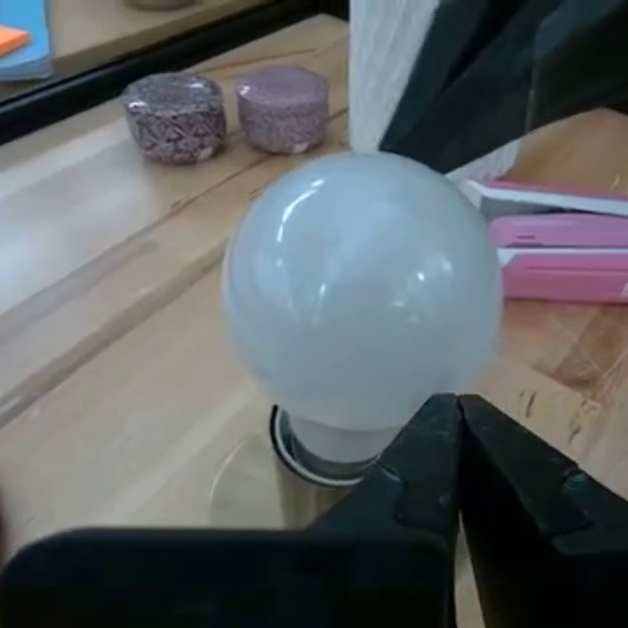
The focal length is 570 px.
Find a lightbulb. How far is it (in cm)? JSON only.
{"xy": [363, 299], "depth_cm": 10.9}
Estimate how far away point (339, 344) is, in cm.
11.1
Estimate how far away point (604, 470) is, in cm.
24.1
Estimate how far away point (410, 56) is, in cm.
30.5
